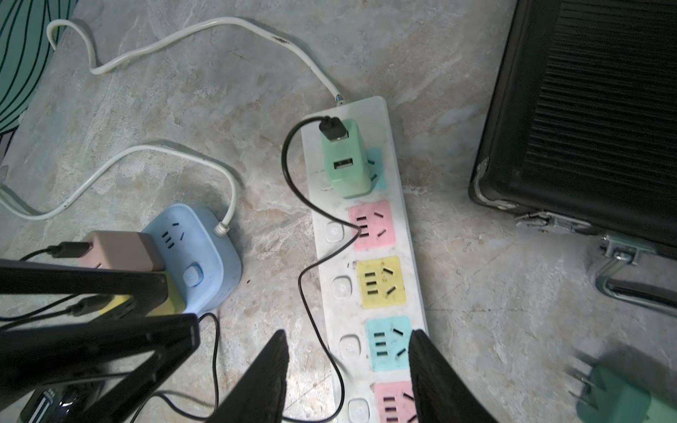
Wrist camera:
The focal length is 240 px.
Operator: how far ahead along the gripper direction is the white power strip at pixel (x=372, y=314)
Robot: 2.6 in
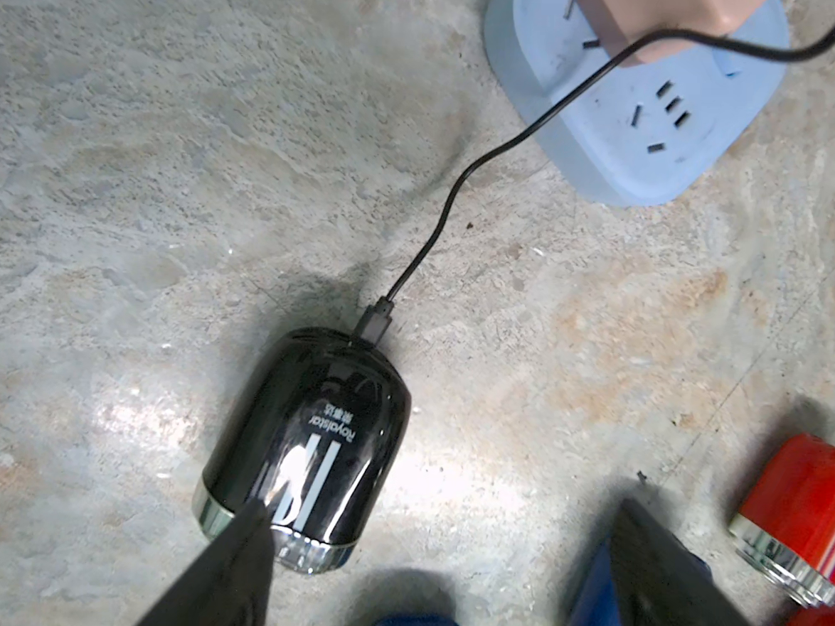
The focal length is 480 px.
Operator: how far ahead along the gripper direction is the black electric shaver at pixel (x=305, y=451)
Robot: 1.6 in
